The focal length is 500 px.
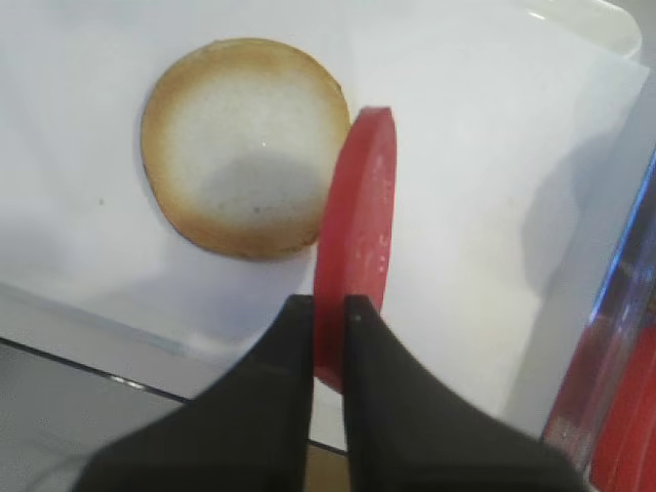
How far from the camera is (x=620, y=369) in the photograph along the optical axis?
0.203m

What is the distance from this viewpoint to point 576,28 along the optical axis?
0.795ft

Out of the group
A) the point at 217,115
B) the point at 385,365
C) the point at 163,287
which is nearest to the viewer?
the point at 385,365

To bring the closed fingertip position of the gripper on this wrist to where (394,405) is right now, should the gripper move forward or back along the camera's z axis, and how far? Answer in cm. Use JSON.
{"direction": "back", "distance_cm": 5.2}

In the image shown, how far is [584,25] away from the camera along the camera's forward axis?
24.3 centimetres

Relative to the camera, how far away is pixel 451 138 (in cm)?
24.1

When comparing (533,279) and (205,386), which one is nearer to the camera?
(205,386)

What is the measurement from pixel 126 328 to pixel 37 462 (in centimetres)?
7.5

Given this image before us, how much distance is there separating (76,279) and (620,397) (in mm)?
235

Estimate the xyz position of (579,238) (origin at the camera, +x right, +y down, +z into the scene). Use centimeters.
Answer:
(12.3, 0.4, 25.0)

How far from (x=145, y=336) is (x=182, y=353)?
1.9cm

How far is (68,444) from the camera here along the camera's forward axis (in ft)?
0.769

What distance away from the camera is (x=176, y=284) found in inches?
9.20

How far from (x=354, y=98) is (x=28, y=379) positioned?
196mm

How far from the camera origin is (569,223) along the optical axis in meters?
0.249

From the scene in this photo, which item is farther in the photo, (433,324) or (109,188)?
(433,324)

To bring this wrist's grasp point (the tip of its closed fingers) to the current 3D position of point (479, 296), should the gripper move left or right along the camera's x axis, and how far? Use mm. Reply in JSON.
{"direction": "right", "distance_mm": 74}

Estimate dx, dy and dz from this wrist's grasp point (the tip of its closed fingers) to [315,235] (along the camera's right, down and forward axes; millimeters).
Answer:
(-6, -23, 98)

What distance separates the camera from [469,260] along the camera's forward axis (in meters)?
0.246

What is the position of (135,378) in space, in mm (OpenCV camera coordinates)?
(-85, 65, 221)

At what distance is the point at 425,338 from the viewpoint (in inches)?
9.76

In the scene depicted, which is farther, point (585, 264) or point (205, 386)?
point (585, 264)

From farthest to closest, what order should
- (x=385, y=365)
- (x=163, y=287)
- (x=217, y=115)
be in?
(x=163, y=287), (x=217, y=115), (x=385, y=365)

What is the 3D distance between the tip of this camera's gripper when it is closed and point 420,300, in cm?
13.2

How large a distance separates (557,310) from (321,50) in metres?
0.172

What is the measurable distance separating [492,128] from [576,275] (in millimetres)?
85

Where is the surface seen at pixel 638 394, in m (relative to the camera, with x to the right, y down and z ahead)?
(0.118, 0.063, 0.193)
